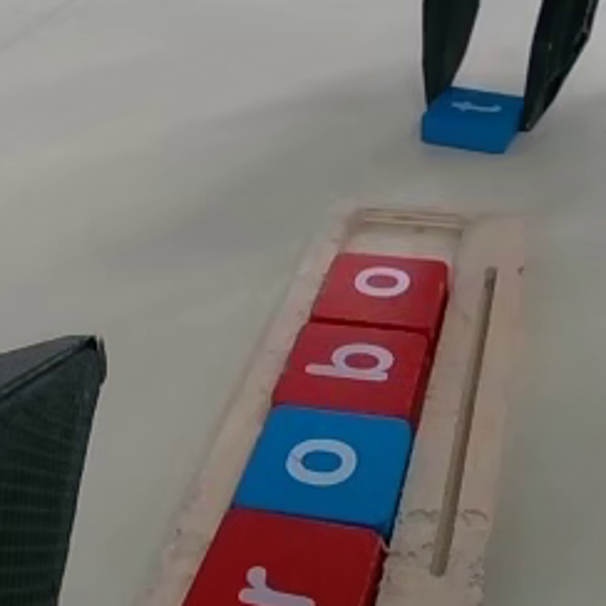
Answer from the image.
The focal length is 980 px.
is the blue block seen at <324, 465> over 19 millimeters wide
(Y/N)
Y
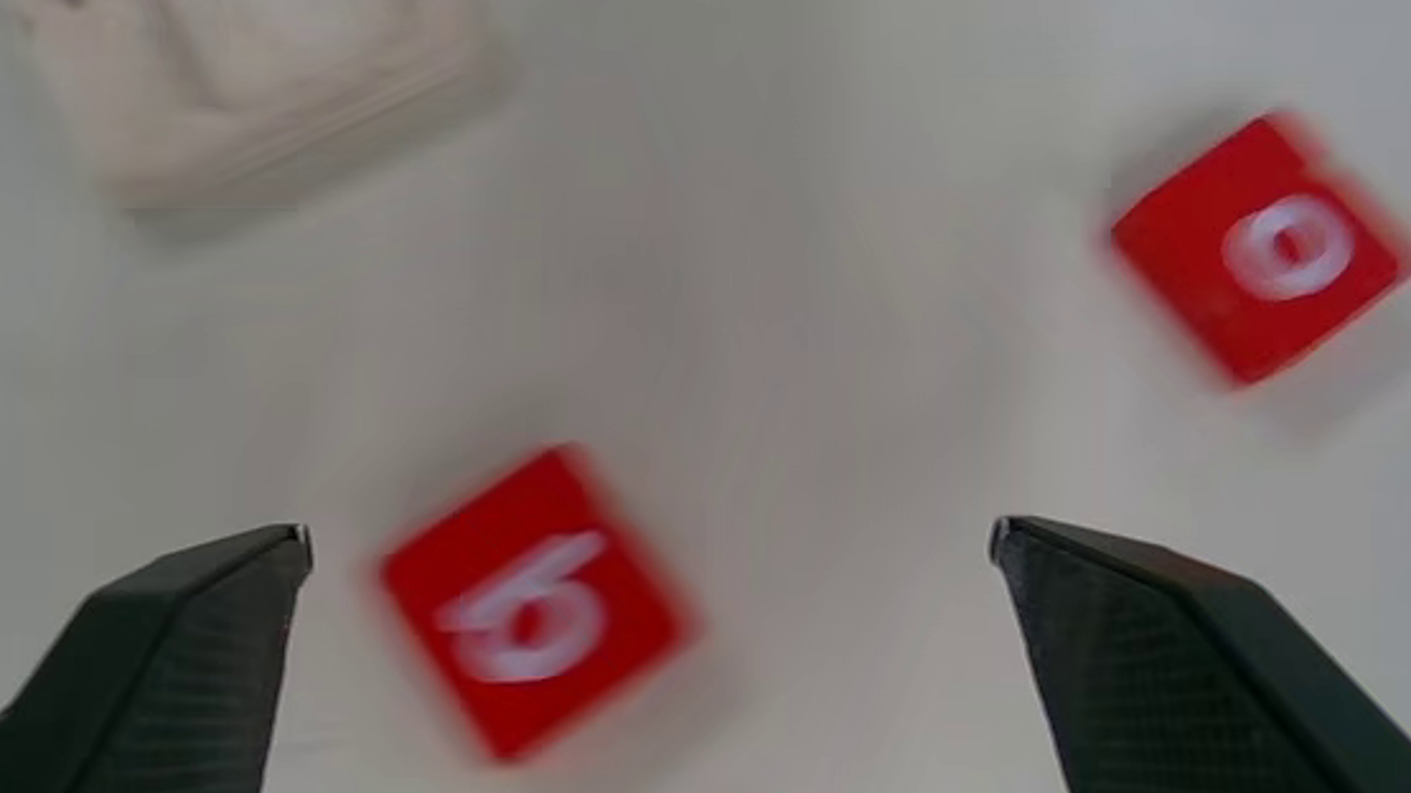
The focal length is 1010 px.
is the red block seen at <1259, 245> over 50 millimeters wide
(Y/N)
N
